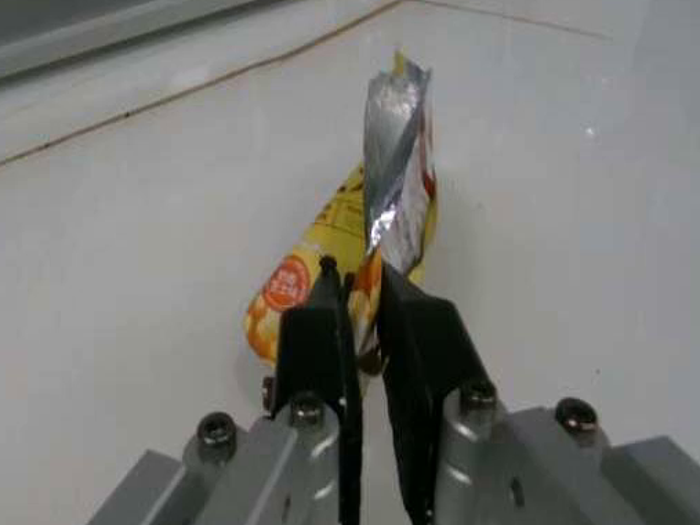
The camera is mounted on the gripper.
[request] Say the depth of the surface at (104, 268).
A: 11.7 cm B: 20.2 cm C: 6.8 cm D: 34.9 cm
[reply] B
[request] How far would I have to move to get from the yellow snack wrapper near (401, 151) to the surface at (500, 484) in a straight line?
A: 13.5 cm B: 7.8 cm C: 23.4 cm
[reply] B
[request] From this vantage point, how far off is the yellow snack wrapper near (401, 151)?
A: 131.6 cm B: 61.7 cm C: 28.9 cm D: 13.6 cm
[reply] D
